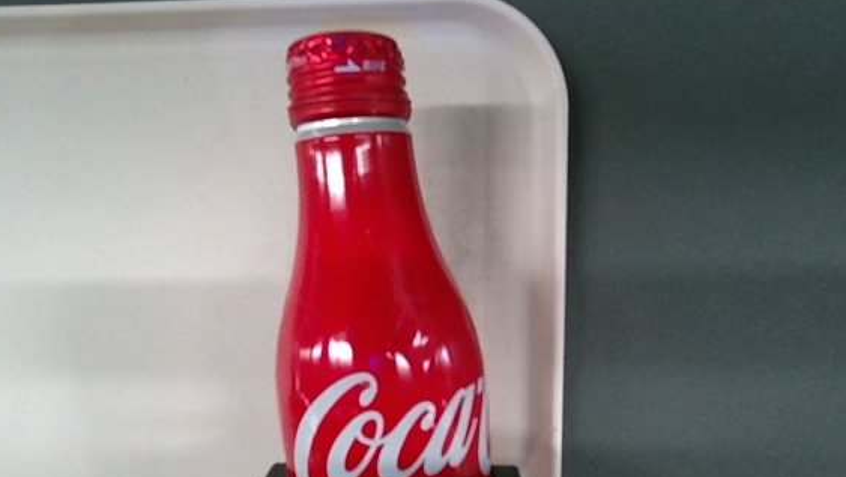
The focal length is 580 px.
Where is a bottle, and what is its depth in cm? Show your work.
Pixel: (379, 354)
Edges: (279, 351), (475, 337)
Size in the image = sqrt((475 - 279)**2 + (351 - 337)**2) = 196 px
Physical size ~ 4.2 cm
Distance from the camera = focal length * physical size / size in the image = 580 * 4.2 / 196 = 12.4 cm
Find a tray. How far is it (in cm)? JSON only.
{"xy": [119, 196], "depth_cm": 19.3}
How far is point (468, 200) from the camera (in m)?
0.186
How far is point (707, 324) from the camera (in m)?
0.186
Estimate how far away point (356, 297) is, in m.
0.116
